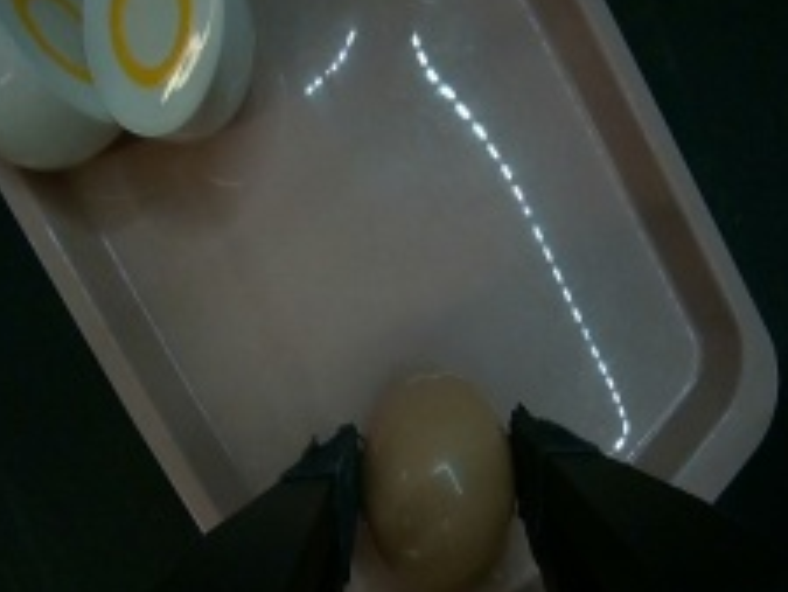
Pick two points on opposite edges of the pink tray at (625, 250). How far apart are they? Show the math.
Actual size ≈ 16.1 cm
Edges: (116, 391), (661, 119)
Size in the image = √((661 - 116)² + (391 - 119)²) = 609 px
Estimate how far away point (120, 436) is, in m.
0.158
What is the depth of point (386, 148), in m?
0.160
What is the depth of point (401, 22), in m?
0.159
